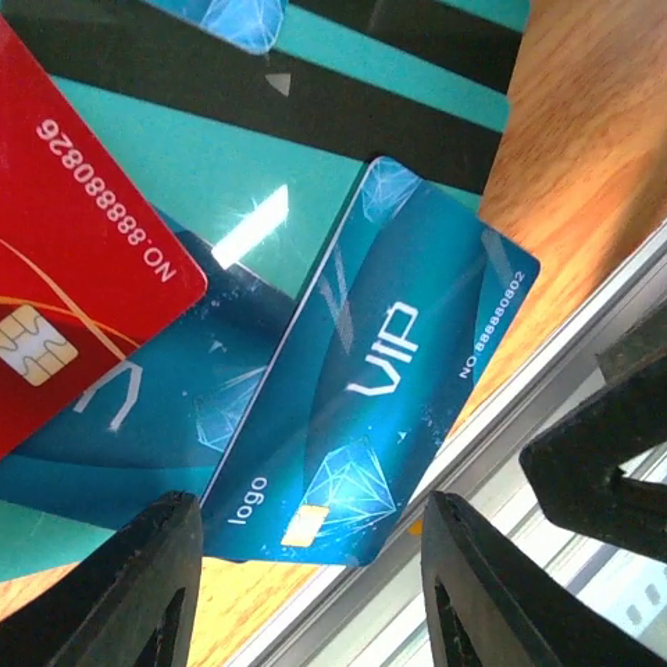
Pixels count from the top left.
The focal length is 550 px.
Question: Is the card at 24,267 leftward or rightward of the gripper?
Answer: Left.

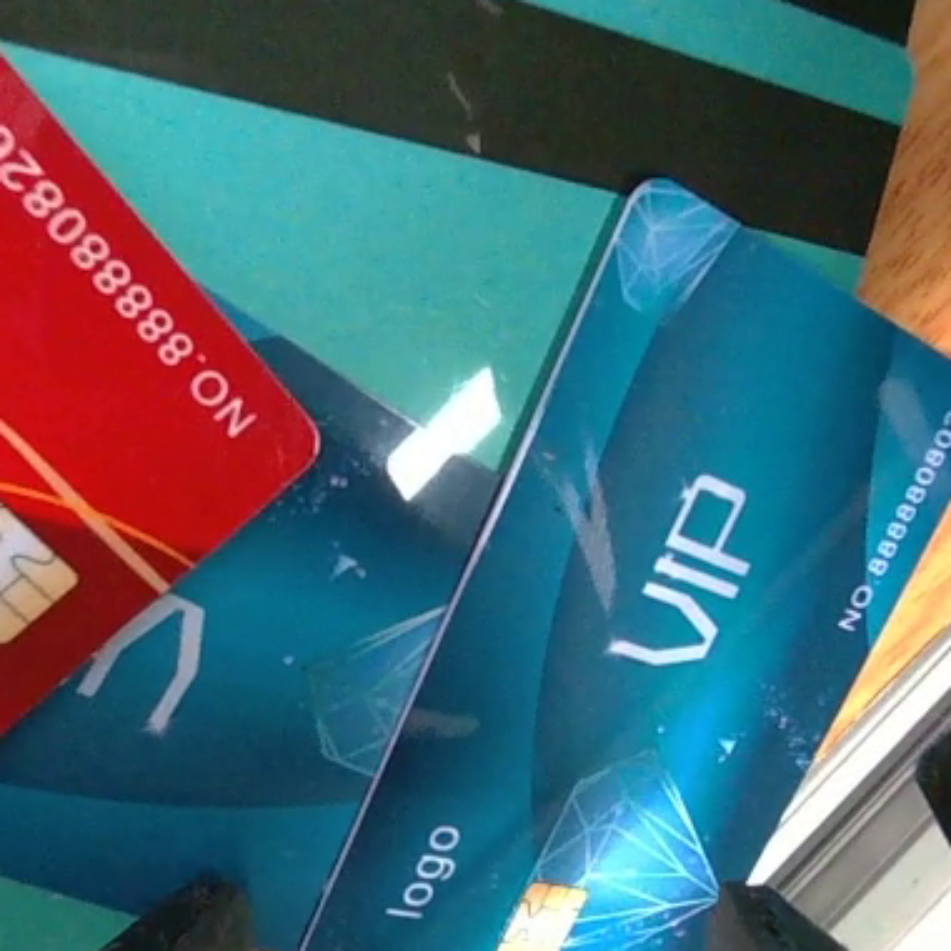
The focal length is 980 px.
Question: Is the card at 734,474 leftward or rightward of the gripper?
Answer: Right.

